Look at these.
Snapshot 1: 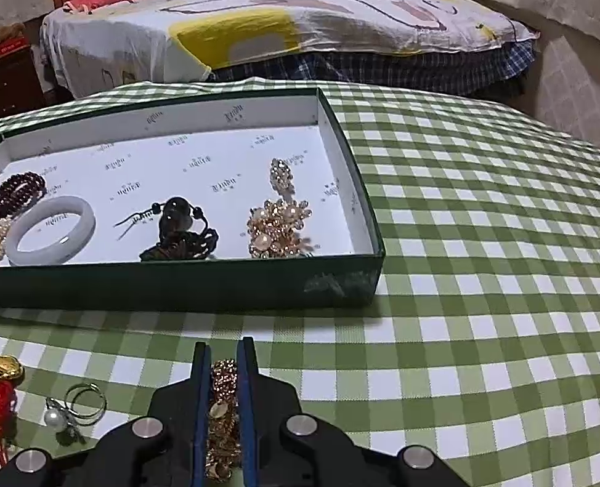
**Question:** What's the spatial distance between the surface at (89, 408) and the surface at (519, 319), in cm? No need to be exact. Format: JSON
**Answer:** {"estimate_cm": 22}

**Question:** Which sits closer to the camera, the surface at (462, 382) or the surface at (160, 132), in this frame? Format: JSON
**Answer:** {"estimate": "surface at (462, 382)"}

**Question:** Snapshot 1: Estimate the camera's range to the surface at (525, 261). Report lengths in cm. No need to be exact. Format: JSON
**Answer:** {"estimate_cm": 21}

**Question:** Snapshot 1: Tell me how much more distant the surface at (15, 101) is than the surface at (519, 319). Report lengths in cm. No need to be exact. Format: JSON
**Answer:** {"estimate_cm": 140}

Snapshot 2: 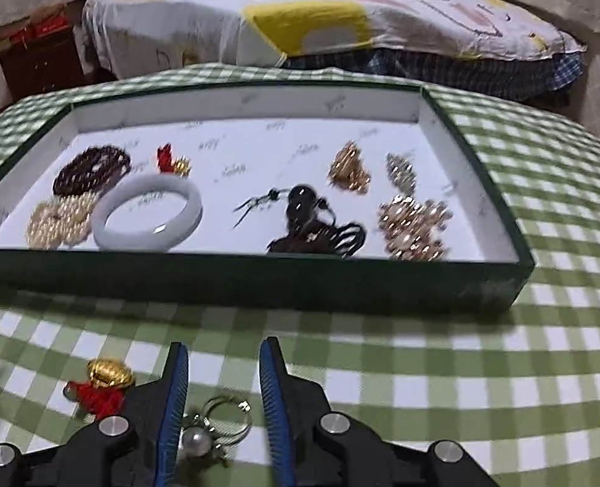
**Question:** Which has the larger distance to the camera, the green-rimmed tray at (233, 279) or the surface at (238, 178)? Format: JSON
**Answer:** {"estimate": "surface at (238, 178)"}

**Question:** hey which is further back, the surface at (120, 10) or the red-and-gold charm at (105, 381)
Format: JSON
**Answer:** {"estimate": "surface at (120, 10)"}

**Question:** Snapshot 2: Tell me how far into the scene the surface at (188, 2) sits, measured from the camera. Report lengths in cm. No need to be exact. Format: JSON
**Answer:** {"estimate_cm": 59}

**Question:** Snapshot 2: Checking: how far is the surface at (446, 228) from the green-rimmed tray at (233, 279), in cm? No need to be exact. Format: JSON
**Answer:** {"estimate_cm": 13}

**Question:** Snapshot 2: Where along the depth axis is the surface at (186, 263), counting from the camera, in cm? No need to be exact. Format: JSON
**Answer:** {"estimate_cm": 15}

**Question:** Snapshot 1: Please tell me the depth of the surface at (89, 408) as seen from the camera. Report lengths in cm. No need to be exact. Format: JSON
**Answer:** {"estimate_cm": 14}

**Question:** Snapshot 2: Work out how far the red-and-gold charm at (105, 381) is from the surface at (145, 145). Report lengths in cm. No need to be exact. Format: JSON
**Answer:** {"estimate_cm": 22}

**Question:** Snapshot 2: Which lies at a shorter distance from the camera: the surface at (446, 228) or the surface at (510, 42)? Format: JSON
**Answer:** {"estimate": "surface at (446, 228)"}

